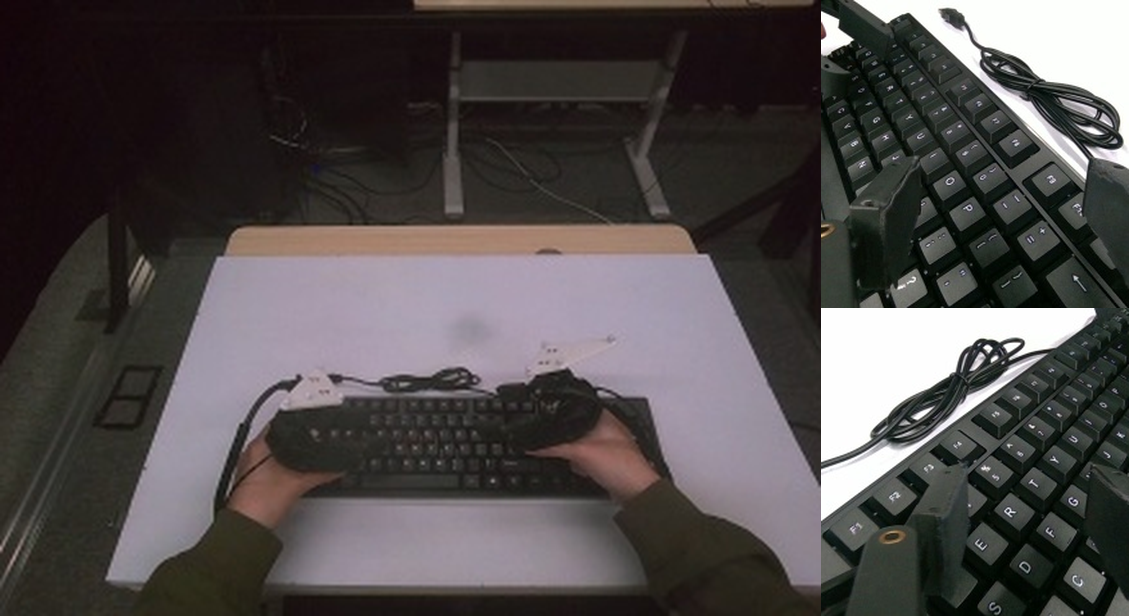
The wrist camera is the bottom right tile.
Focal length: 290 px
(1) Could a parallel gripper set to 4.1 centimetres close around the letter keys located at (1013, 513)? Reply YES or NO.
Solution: YES
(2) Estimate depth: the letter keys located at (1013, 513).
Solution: 12.5 centimetres
